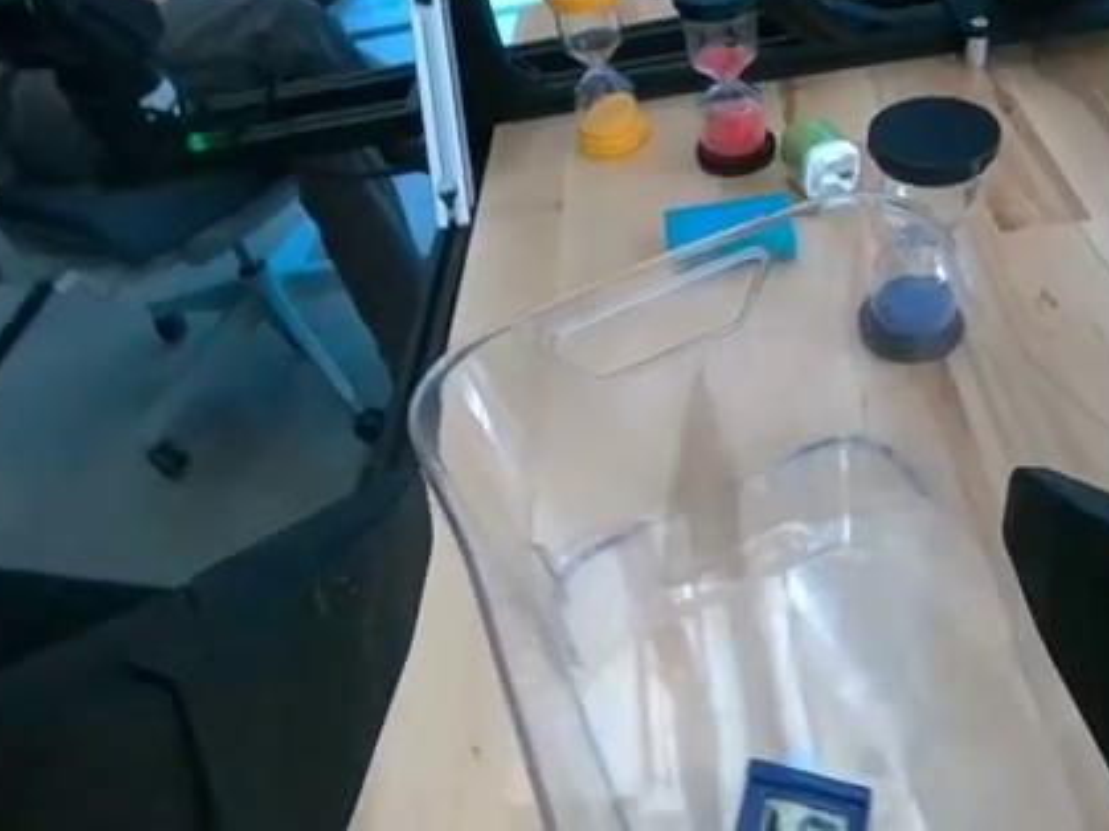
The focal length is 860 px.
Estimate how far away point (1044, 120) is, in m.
0.468
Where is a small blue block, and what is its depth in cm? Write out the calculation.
Pixel: (787, 795)
Endpoints: (745, 795), (869, 795)
Apparent size = 869 - 745 = 124 px
Physical size ≈ 3.4 cm
Distance = focal length × physical size / apparent size = 860 × 3.4 / 124 = 23.6 cm
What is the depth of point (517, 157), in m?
0.533
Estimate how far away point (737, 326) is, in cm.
39.4
